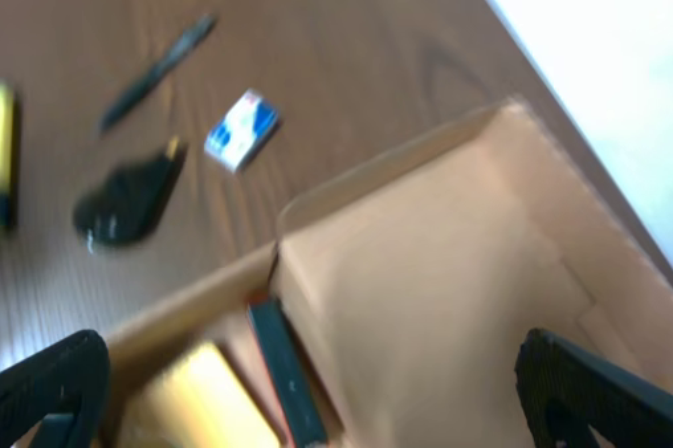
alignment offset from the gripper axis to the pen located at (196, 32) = 0.096m to the left / 0.055m up
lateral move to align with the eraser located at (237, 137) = 0.053m to the left
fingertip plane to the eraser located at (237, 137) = 0.245m
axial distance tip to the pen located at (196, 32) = 0.323m
